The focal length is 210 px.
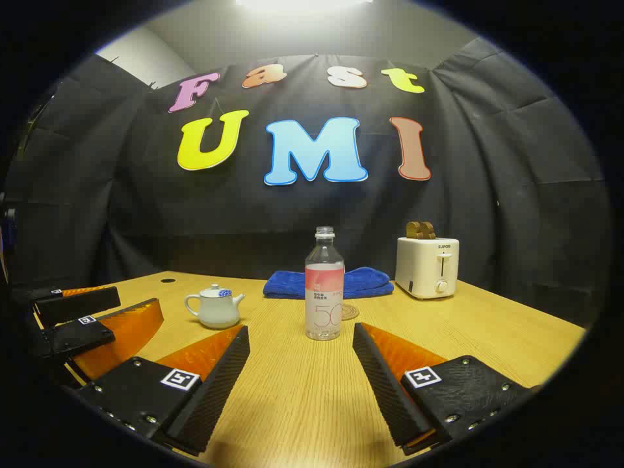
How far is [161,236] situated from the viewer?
655 millimetres

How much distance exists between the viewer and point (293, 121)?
676mm

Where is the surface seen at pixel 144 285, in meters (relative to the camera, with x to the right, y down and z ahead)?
(-0.526, 0.182, 0.470)

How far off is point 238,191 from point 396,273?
615 mm

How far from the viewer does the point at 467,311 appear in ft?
1.054

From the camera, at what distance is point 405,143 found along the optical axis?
684 mm

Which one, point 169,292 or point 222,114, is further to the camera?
point 222,114

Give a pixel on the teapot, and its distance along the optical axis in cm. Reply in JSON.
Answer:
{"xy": [214, 306], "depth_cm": 29.3}

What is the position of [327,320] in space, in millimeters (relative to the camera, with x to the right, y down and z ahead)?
(25, 143, 278)

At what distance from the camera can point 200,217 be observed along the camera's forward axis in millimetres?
670

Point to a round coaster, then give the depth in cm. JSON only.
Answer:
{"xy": [348, 312], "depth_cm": 39.0}

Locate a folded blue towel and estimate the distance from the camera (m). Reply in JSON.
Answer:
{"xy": [370, 283], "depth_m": 0.516}

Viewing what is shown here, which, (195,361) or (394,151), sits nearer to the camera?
(195,361)

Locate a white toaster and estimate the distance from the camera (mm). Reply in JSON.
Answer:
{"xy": [427, 266], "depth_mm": 423}

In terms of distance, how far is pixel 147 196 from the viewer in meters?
0.621

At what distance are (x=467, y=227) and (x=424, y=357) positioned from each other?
2.799ft

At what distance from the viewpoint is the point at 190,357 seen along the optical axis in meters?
0.080

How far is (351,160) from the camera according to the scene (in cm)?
67.5

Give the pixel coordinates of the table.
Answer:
[468, 324]

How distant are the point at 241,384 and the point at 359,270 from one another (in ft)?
1.757

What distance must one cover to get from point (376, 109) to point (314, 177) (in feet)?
1.513
